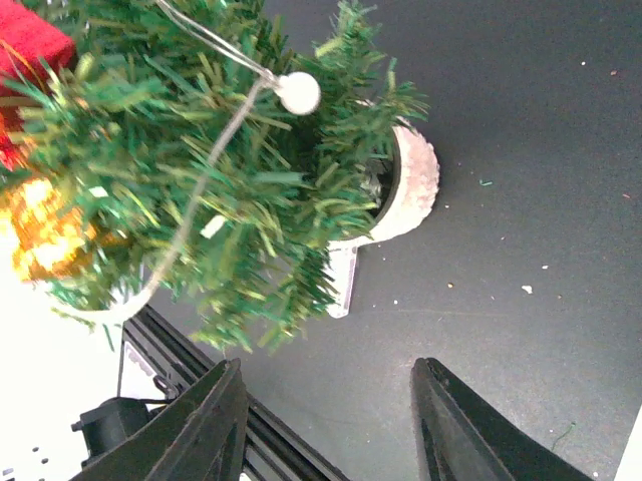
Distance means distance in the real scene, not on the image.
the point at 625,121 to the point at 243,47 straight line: 22 cm
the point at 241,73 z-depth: 13 cm
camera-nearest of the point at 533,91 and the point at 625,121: The point at 625,121
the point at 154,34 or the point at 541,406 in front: The point at 154,34
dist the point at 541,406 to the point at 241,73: 26 cm
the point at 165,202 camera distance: 12 cm
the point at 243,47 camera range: 13 cm
